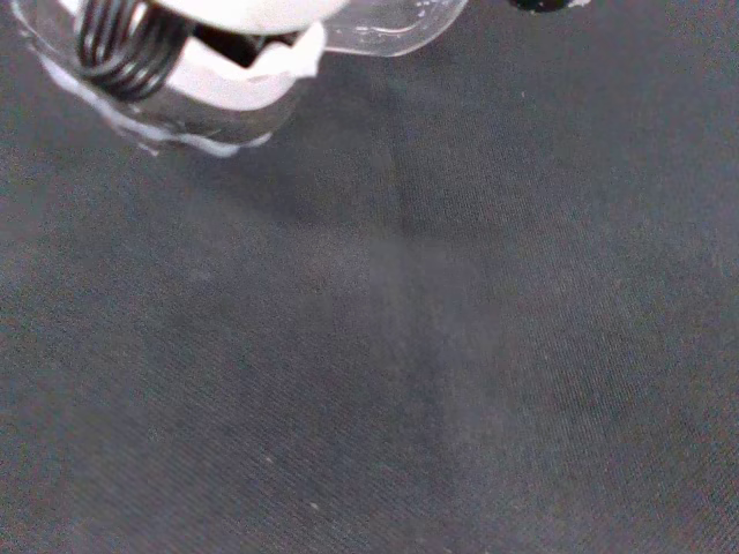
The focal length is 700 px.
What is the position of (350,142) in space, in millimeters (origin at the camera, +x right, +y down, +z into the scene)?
(-5, -32, 167)

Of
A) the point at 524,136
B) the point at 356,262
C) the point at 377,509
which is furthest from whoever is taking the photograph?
the point at 524,136

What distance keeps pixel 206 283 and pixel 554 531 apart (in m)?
0.07

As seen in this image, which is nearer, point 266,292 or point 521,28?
point 266,292

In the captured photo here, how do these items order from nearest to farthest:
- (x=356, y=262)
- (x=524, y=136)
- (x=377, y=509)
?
(x=377, y=509), (x=356, y=262), (x=524, y=136)

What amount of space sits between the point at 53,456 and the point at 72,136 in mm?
71

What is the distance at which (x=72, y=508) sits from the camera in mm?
102

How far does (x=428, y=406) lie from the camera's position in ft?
0.41

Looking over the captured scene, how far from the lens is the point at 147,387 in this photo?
11.6 cm

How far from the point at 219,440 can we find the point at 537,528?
53mm

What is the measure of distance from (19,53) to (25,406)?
9.1cm

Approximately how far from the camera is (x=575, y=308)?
0.15m

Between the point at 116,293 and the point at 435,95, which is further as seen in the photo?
the point at 435,95

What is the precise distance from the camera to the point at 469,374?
0.13 m

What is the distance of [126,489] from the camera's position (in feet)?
0.34

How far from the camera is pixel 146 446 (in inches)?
4.33

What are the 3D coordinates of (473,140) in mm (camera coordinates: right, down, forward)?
(25, -35, 177)

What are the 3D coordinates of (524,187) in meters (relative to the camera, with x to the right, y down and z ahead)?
(0.037, -0.022, 0.170)

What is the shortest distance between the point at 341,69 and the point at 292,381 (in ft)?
0.31

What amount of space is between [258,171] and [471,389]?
0.217ft

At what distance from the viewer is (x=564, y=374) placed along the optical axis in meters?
0.14

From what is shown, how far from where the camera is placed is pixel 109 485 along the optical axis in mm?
105
